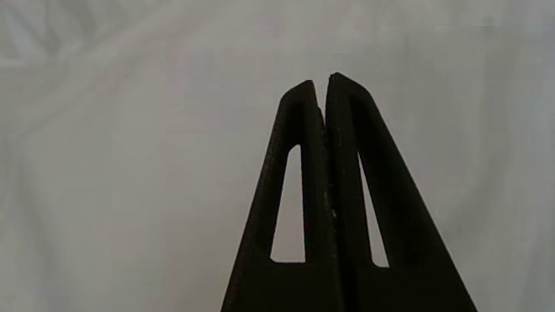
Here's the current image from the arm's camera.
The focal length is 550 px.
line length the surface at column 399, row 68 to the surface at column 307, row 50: 0.050 metres
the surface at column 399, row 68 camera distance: 0.251 metres
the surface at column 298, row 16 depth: 0.286 metres
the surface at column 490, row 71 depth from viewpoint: 0.236 metres
